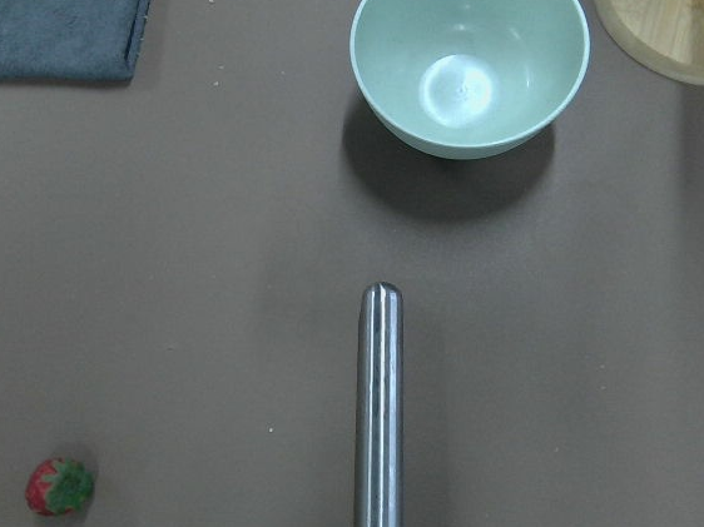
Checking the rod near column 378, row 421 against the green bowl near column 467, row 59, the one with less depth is the rod.
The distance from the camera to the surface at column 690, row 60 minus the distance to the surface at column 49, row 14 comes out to -5.7 cm.
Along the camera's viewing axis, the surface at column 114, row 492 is 33.7 cm out.
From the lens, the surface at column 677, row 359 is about 32.4 cm away.
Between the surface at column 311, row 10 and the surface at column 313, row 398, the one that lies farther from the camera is the surface at column 311, row 10.
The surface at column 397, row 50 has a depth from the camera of 36.7 cm.
